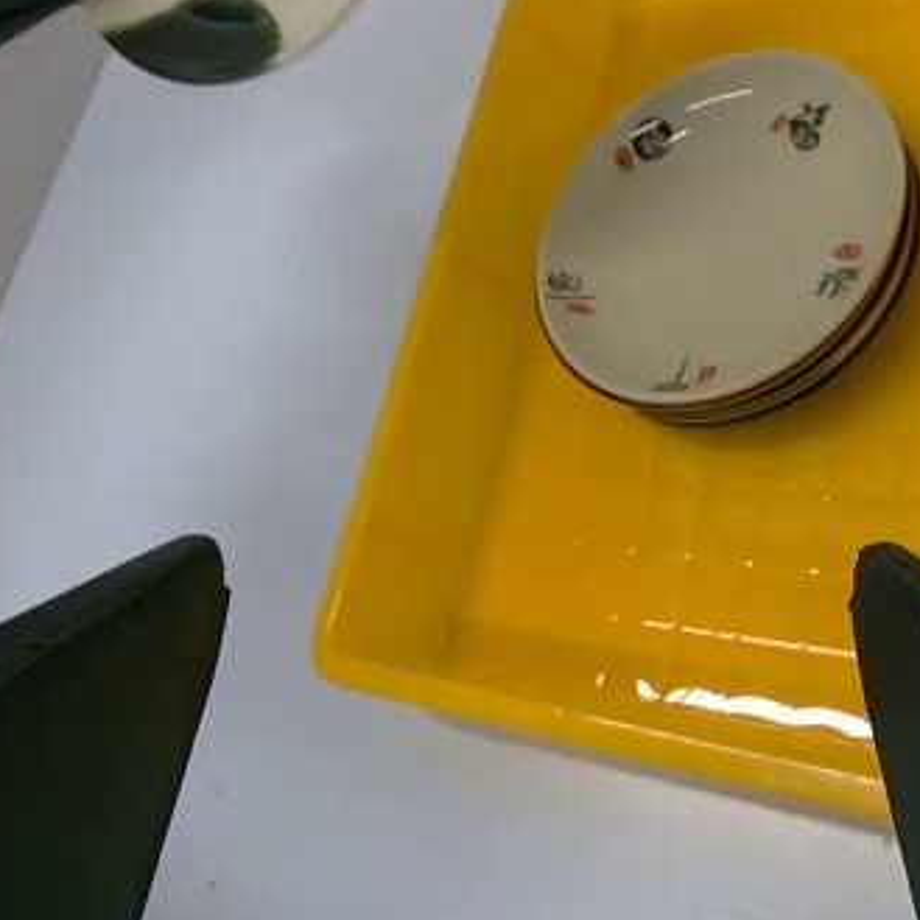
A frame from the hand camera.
Prompt: If this photo were flipped top-to-bottom, on which side of centre would the cream plate at 728,222 be: right or left?
Response: right

Prompt: To put the cream plate at 728,222 dead centre, is aiming the camera a bit more to the left the correct fix?
Response: no

